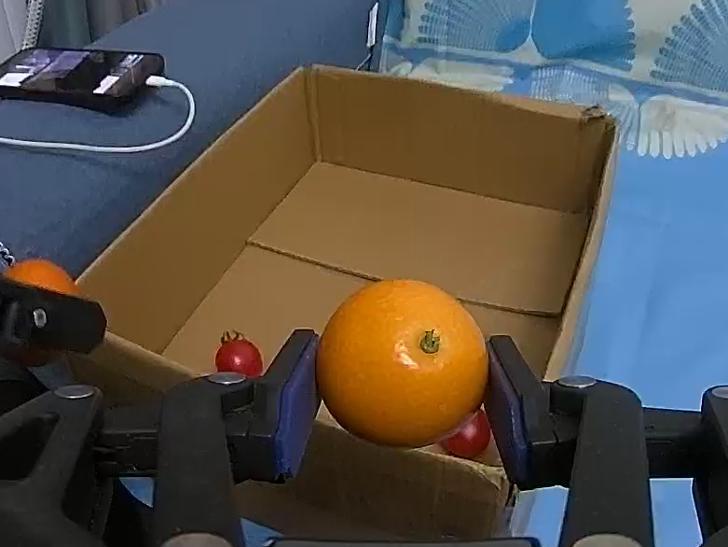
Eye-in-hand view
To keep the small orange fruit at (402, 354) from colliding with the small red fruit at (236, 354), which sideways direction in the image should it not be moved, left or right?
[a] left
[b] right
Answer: a
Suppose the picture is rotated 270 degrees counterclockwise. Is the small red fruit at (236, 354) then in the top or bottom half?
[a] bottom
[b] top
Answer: b
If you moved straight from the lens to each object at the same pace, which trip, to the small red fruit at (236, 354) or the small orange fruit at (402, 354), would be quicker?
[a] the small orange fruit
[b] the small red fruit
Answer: a
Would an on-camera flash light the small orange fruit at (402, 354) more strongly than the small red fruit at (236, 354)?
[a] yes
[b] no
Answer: a
